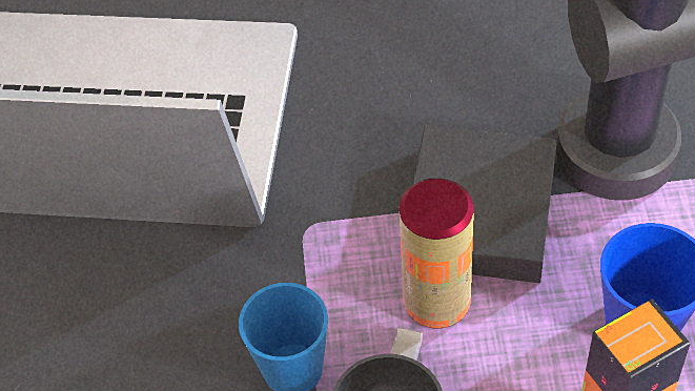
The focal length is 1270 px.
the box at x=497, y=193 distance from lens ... 102.8cm.
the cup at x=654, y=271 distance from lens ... 97.8cm.
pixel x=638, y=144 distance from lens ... 102.6cm.
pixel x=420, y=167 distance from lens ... 104.8cm.
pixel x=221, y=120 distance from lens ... 88.2cm.
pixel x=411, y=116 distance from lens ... 112.2cm.
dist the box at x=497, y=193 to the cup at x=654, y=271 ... 13.9cm.
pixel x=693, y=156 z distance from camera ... 107.8cm.
